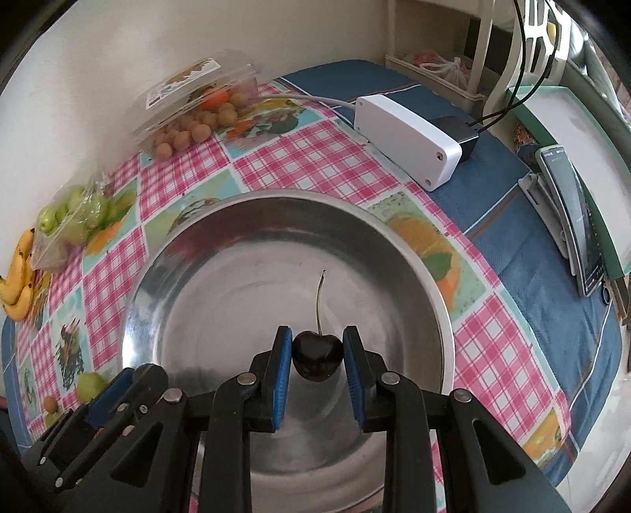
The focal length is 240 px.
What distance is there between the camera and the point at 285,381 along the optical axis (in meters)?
0.086

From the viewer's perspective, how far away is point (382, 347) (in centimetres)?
15.0

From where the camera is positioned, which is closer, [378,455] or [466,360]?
[378,455]

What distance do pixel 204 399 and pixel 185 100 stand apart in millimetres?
284

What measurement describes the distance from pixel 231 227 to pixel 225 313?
0.067m

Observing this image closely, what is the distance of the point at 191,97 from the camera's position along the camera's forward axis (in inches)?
7.53

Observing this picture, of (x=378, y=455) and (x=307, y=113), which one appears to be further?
(x=307, y=113)

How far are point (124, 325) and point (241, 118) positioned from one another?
284 millimetres

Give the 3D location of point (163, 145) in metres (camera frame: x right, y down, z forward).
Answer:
(-0.198, -0.165, 0.240)

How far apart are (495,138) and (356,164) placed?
0.745 feet

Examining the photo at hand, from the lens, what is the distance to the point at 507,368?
13.0cm

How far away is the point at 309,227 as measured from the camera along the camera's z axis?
0.580ft

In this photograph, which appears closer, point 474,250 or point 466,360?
point 466,360

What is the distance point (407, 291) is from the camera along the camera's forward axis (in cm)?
14.3

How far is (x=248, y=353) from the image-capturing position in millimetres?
162

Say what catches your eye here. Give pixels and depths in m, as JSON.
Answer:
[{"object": "white box", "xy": [410, 138], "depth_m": 0.178}]

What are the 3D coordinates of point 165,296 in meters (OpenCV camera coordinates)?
(-0.122, 0.021, 0.171)

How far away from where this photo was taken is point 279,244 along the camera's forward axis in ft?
0.608
